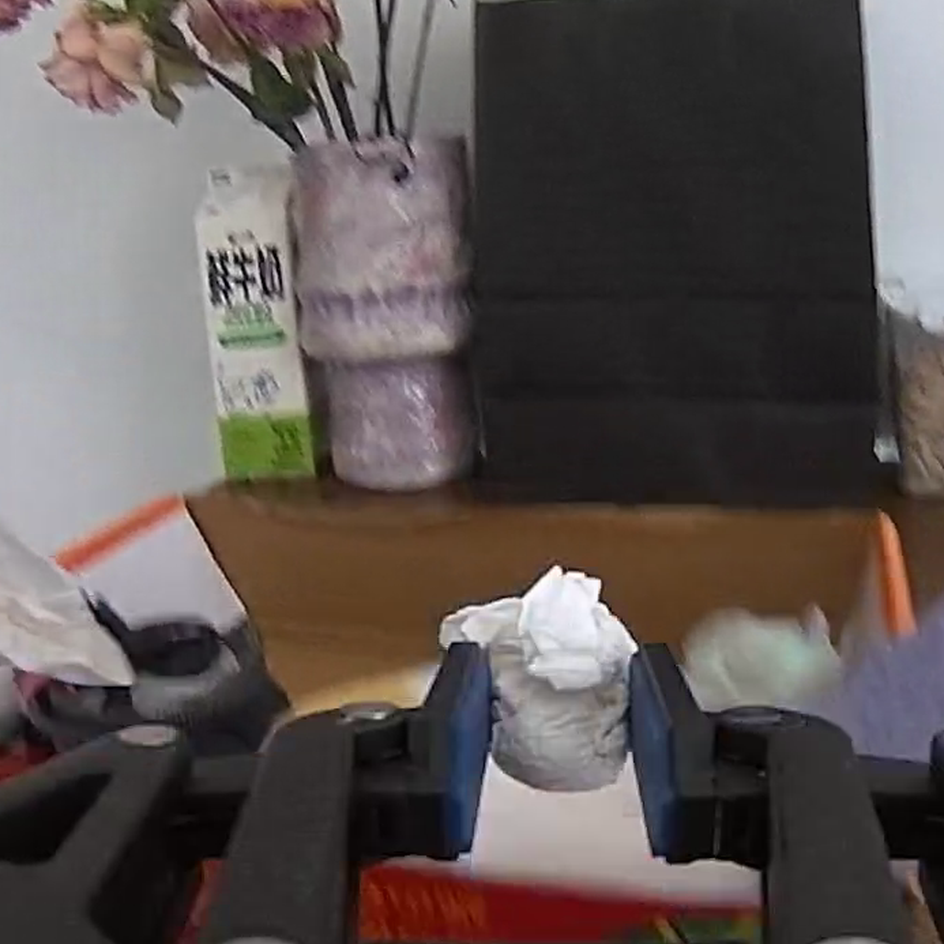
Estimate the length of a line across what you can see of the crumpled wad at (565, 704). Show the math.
Real size ≈ 2.8 cm
Opposite edges: (518, 596), (603, 789)
Size in the image = √((603 - 518)² + (789 - 596)²) = 211 px
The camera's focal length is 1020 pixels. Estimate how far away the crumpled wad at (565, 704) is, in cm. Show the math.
Depth = focal length · real size / size in the image = 1020 · 2.8 / 211 = 13.5 cm
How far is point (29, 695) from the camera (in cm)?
31.0
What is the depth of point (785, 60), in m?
0.564
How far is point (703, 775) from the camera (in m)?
0.094
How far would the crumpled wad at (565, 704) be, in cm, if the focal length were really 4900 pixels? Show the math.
Depth = focal length · real size / size in the image = 4900 · 2.8 / 211 = 65.0 cm
